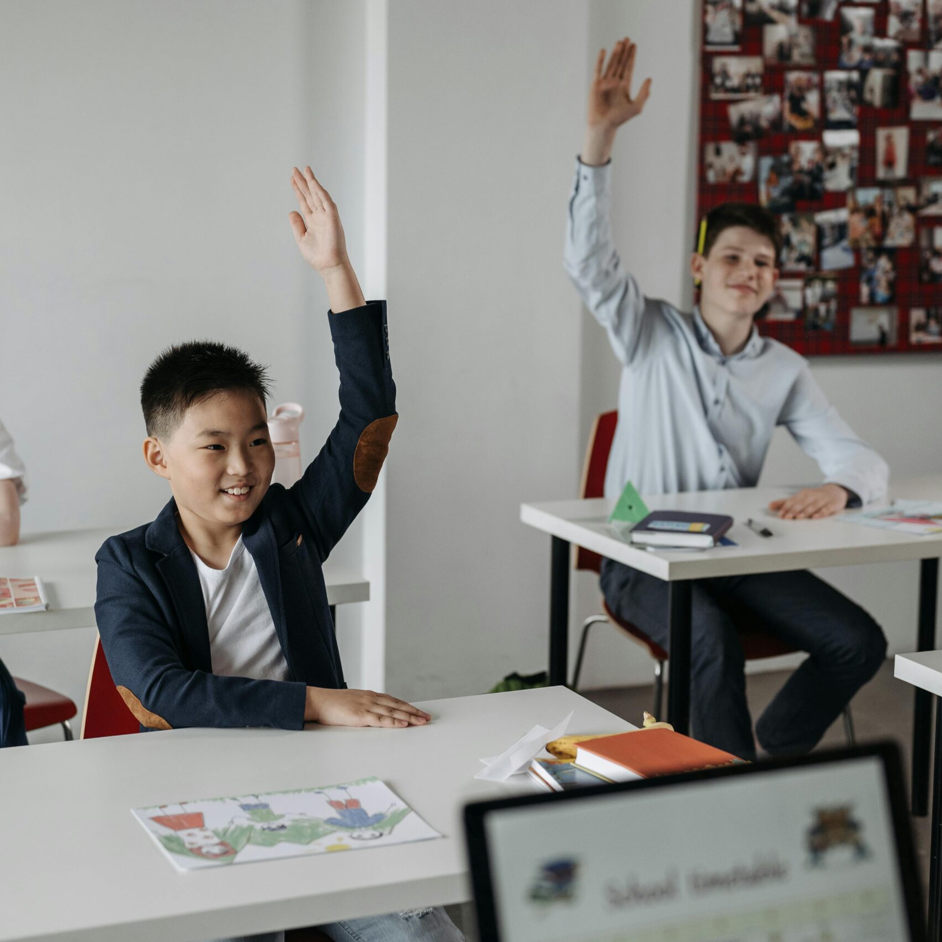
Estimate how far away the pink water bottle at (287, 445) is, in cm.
275.4
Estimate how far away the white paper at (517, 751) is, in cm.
147.5
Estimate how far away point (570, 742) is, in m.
1.49
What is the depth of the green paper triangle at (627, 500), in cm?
275.2
